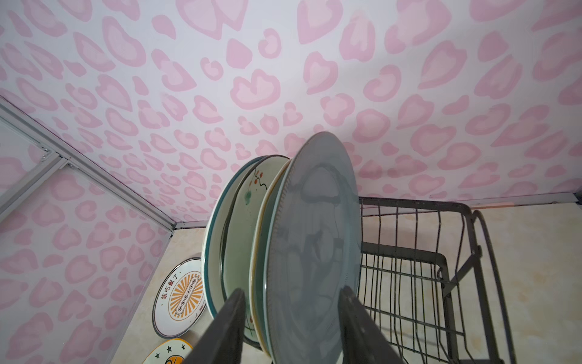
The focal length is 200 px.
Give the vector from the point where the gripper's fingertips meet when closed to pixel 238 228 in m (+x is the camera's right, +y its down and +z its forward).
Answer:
(-0.043, -0.013, 0.082)

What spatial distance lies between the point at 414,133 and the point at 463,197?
24.6cm

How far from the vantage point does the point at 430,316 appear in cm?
38.5

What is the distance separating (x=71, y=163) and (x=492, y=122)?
39.31 inches

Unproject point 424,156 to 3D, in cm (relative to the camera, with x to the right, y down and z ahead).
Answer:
(28.4, -5.3, 42.7)

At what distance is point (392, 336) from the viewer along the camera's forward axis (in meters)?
0.388

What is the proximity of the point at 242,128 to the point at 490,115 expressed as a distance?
457 mm

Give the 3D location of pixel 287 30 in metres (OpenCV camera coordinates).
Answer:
(-0.003, -0.215, 0.307)

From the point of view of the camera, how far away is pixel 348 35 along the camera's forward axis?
298 millimetres

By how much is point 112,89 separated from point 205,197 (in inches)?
13.81

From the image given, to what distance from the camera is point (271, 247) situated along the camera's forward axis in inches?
5.36

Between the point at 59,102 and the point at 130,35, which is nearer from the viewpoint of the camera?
the point at 130,35

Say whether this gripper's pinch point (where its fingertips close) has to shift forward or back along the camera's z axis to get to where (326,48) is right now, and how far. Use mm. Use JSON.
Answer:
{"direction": "forward", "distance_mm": 220}

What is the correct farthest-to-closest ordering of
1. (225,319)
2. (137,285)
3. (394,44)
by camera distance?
1. (137,285)
2. (394,44)
3. (225,319)

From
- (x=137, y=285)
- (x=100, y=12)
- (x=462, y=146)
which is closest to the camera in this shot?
(x=100, y=12)

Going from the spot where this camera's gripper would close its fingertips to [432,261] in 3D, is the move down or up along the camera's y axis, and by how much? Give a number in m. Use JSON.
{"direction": "down", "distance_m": 0.095}

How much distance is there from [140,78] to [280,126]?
0.944ft

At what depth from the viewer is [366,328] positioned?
65mm

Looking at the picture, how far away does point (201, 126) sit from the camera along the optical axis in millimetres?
465

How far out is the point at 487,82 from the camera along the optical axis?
0.310 metres

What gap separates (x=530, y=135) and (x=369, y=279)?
387mm

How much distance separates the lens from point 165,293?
0.625m

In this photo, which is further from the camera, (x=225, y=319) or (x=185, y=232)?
(x=185, y=232)

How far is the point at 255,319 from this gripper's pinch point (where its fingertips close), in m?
0.059

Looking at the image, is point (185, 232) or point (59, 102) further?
point (185, 232)

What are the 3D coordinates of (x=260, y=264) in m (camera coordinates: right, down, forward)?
(-0.020, 0.052, 0.141)

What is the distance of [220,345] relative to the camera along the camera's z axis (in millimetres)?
66
